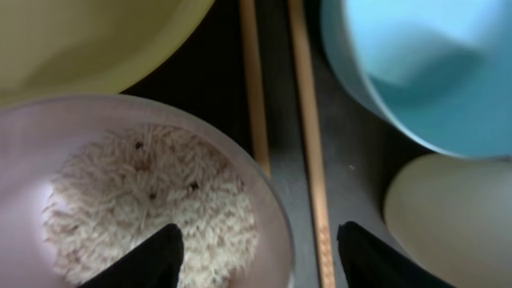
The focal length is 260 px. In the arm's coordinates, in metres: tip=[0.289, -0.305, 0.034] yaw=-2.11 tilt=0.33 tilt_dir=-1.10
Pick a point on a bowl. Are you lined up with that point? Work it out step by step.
Bowl: pixel (33, 145)
Where the gripper would land: (242, 197)
Offset right in the image ~ -0.078 m
Offset up in the image ~ 0.033 m
Image right, in the arm's axes = (cos(yaw), sin(yaw)) = (cos(-2.11), sin(-2.11)) = (-0.513, -0.858)
Image up, in the arm's axes = (-sin(yaw), cos(yaw)) = (0.858, -0.513)
Move = offset right * image right + offset up * image up = -0.078 * (-0.513, -0.858) + 0.033 * (0.858, -0.513) = (0.068, 0.050) m
Target = tip + move = (0.289, -0.305) + (0.068, 0.050) = (0.357, -0.255) m
Distance to move = sqrt(0.068**2 + 0.050**2) = 0.084 m
Lined up (within 0.02 m)? 0.084 >= 0.02, so no
